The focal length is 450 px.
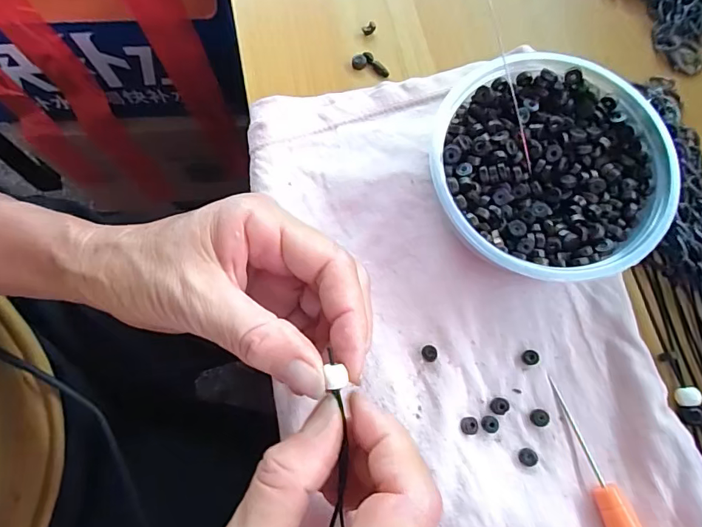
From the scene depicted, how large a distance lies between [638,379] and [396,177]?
0.510 ft

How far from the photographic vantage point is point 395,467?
14.2 cm

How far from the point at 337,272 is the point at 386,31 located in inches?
7.37

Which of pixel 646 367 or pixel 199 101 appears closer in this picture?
pixel 646 367

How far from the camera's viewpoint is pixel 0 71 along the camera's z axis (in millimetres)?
439

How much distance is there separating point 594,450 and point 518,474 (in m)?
0.040

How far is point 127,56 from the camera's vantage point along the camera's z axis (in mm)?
438

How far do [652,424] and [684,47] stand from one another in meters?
0.225

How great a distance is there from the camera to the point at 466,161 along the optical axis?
205 millimetres

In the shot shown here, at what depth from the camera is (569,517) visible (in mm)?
202

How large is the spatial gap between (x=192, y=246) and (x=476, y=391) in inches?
5.83

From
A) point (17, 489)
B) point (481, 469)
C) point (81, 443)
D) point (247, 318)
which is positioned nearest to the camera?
point (247, 318)

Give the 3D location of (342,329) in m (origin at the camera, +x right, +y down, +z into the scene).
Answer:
(-0.003, 0.025, 0.165)

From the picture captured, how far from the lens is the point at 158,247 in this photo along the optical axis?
178mm

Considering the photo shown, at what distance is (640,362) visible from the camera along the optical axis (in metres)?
0.218

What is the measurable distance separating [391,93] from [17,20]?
0.350 metres

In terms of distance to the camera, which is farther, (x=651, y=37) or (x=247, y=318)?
(x=651, y=37)

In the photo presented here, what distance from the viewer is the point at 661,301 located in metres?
0.235

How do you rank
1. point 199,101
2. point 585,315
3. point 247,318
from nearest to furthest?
point 247,318, point 585,315, point 199,101

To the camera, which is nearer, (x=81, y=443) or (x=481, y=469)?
(x=481, y=469)

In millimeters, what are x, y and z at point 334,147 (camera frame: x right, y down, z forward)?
(-9, -65, 251)

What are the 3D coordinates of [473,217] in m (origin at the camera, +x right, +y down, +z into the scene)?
(0.055, -0.020, 0.200)

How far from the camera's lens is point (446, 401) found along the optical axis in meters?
0.214
